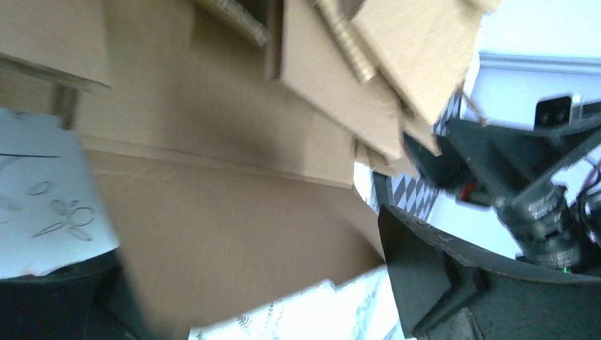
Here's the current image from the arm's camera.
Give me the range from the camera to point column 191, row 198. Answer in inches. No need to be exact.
Maybe 4 in.
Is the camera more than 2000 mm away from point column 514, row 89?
No.
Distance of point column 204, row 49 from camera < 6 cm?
No.
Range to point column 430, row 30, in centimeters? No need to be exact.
It's 14 cm away.
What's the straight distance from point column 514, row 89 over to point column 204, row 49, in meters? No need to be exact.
roughly 0.85 m
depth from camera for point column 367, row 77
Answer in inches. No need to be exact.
Around 5 in.
